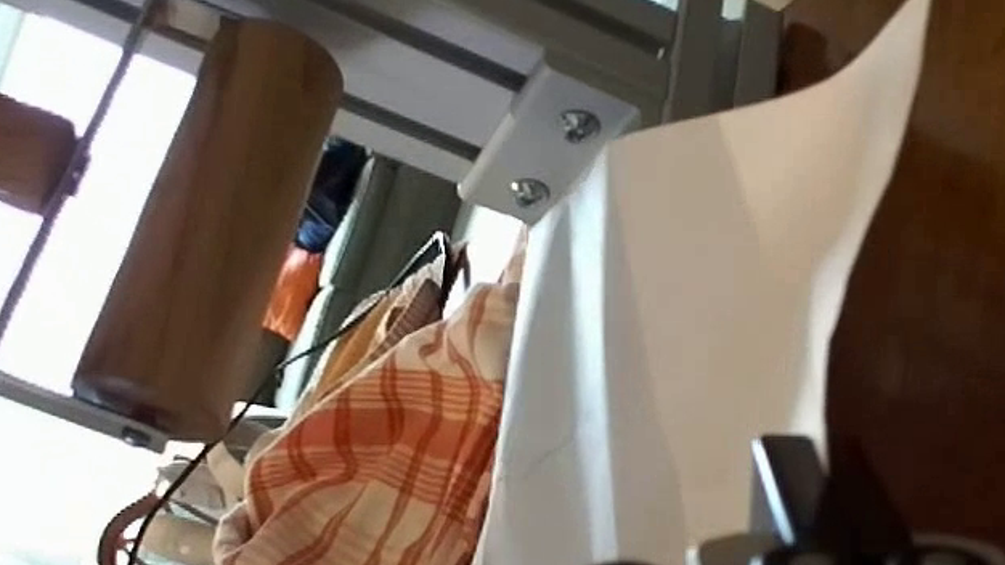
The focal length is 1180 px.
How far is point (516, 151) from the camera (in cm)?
38.7
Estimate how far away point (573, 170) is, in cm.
38.7
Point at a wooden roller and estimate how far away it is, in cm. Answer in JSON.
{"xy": [169, 371], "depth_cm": 28.9}
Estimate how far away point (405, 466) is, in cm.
54.8
